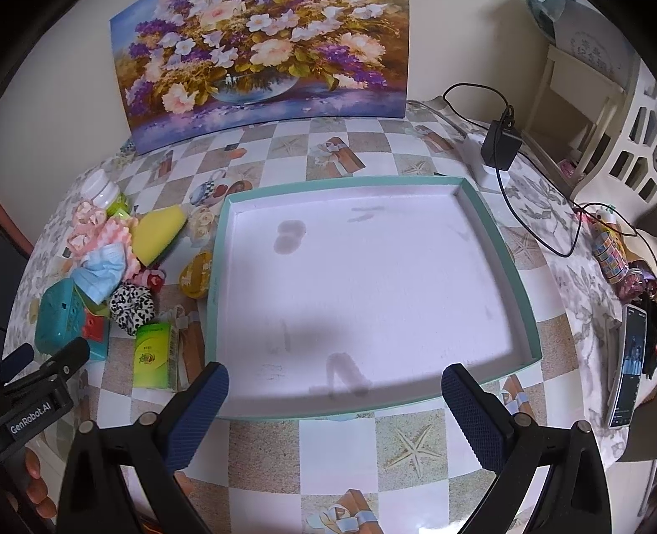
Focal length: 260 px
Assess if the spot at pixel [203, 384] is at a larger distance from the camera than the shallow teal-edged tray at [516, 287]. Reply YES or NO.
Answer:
NO.
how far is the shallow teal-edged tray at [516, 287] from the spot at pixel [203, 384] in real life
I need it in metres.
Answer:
0.27
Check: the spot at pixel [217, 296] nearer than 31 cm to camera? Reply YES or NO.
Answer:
YES.
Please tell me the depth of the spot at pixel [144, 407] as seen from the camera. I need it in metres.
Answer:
0.18
